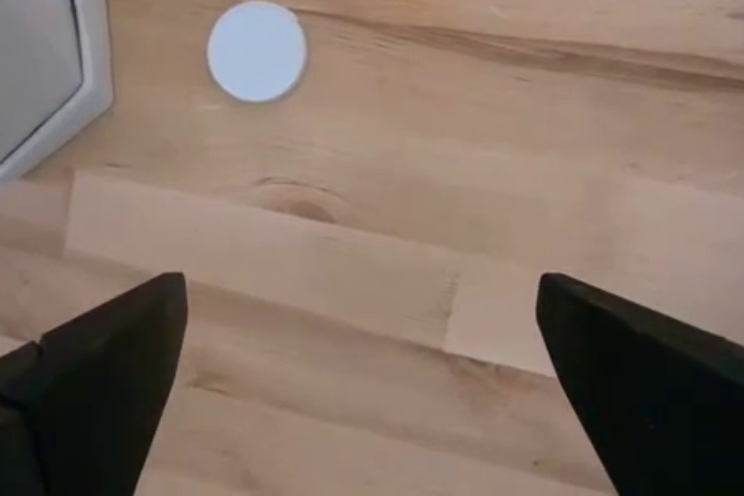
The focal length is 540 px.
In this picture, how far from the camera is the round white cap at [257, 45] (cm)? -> 24.5
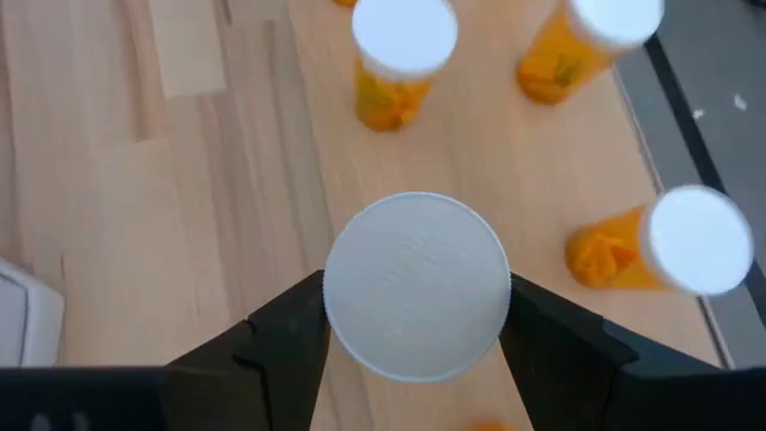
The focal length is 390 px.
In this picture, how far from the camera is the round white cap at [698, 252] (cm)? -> 16.0
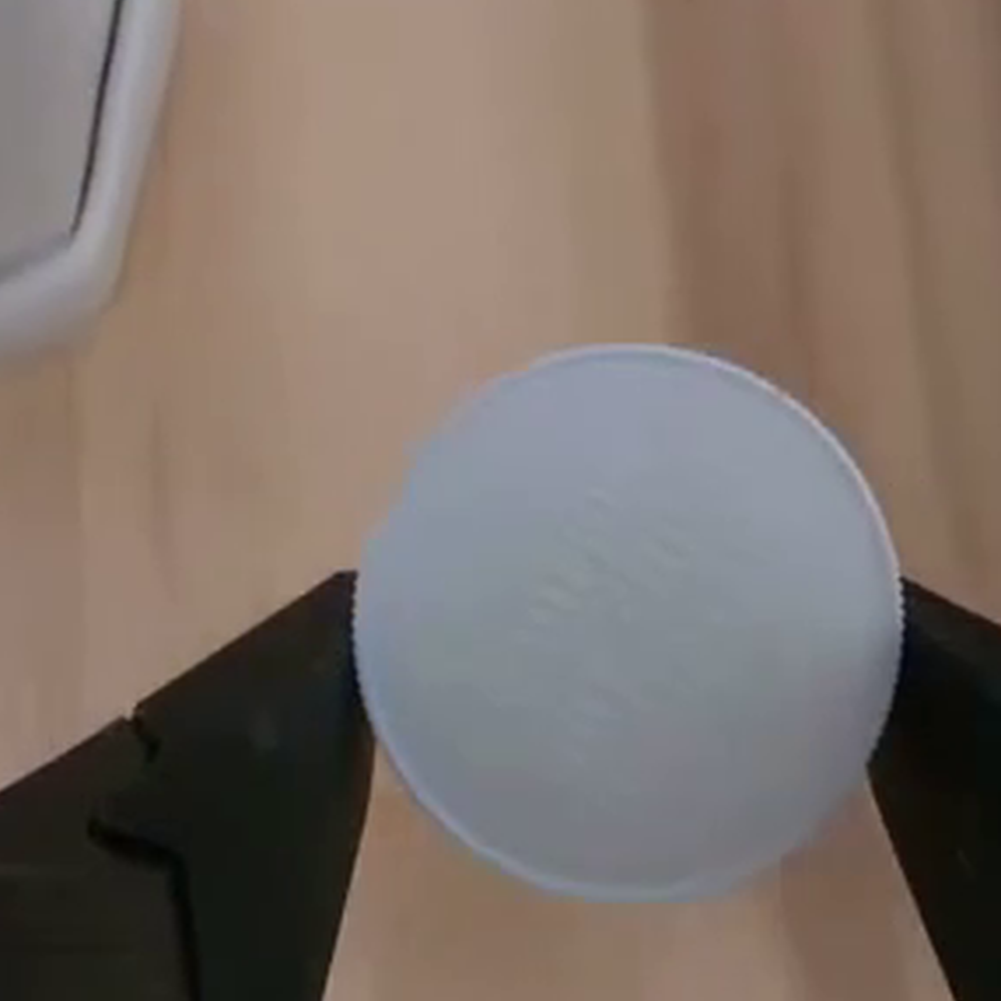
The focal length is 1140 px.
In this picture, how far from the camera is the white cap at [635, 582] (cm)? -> 9.6
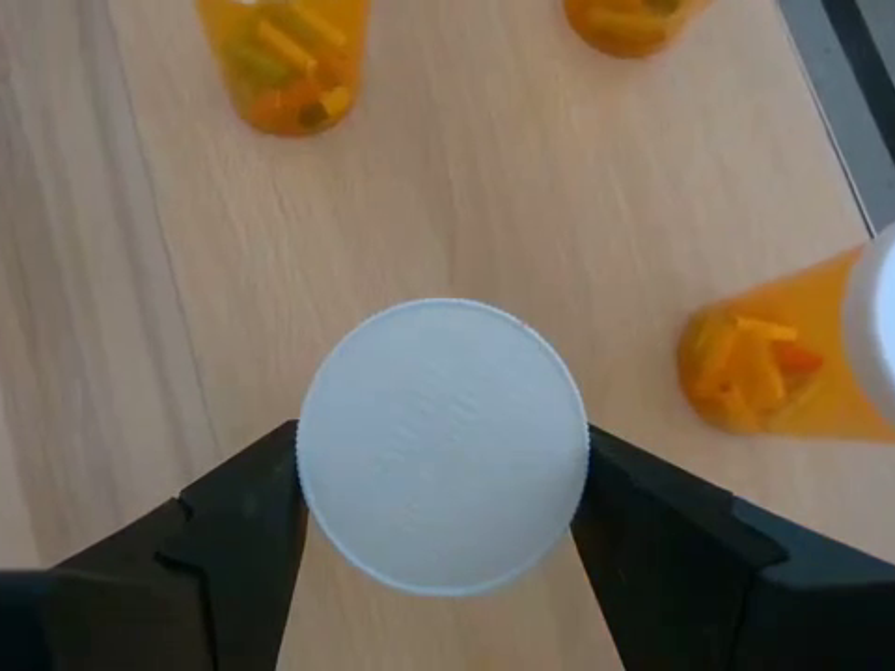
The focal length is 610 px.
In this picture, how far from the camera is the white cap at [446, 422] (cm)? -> 9.6
